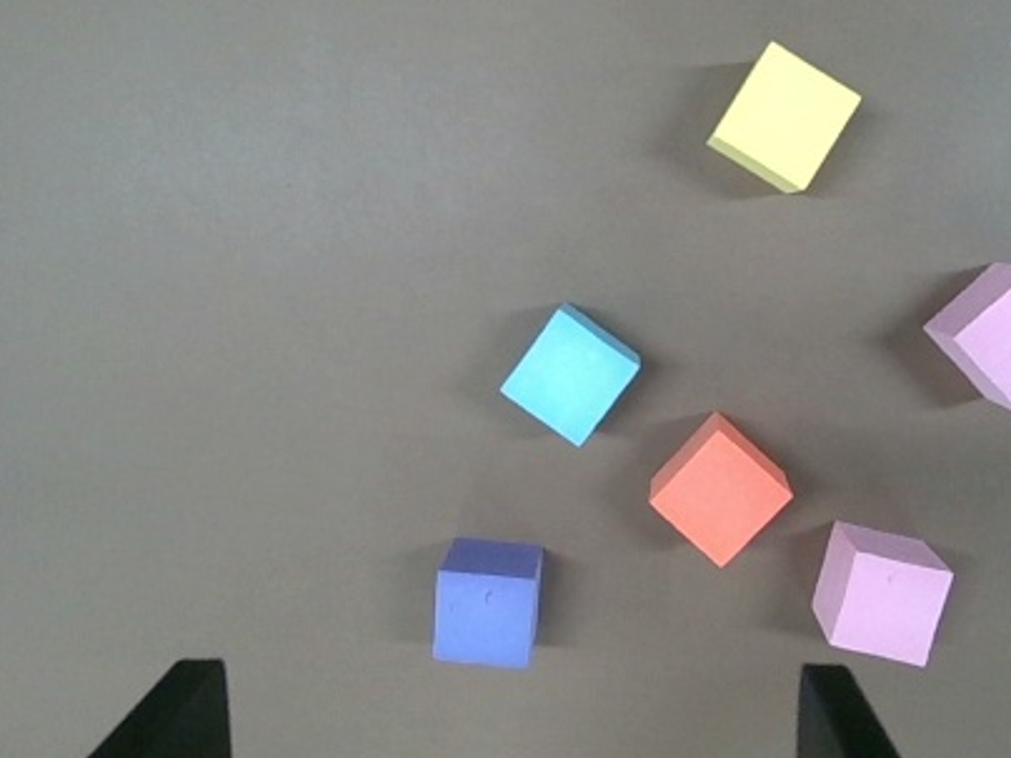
Which side of the blue block at (574, 368), right or left in the camera view, faces away from the pink cube at (1007, 331)?
Answer: left
Turn this picture upside down. Is the pink cube at (1007, 331) then on the left or right of the blue block at (574, 368)?
Answer: left
